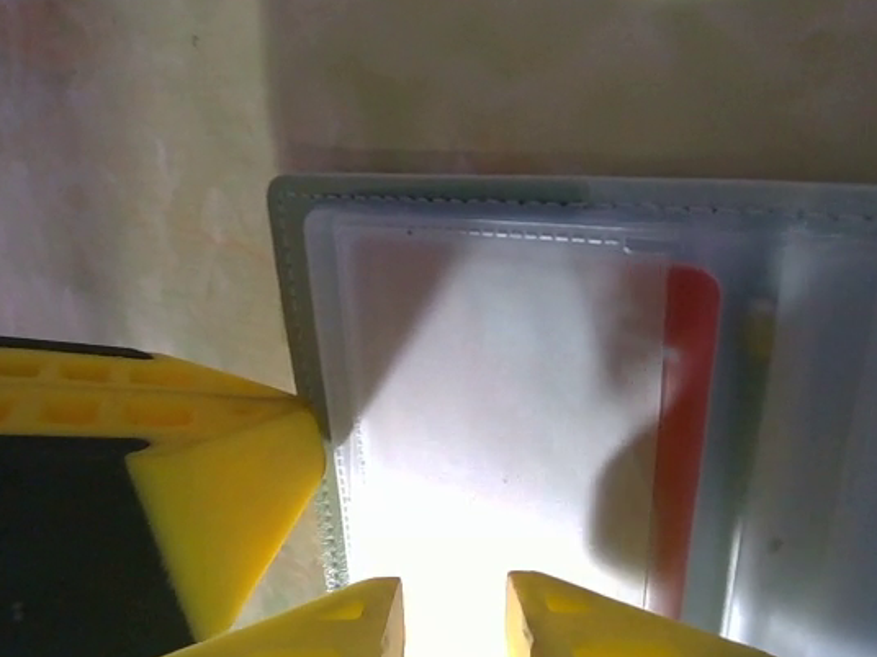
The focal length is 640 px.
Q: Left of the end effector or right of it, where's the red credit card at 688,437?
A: Should be right.
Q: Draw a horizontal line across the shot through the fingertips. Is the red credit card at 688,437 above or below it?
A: In the shot, the red credit card at 688,437 is above the fingertips.
